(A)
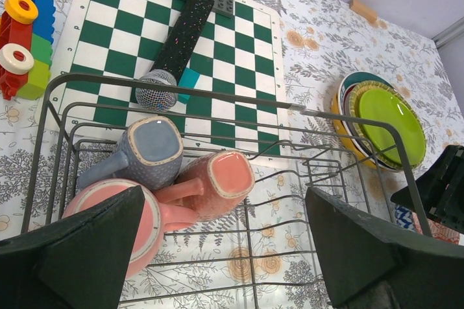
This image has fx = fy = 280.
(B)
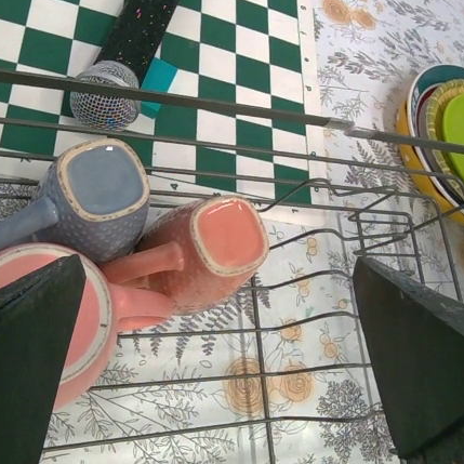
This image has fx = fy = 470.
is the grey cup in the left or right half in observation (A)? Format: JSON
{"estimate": "left"}
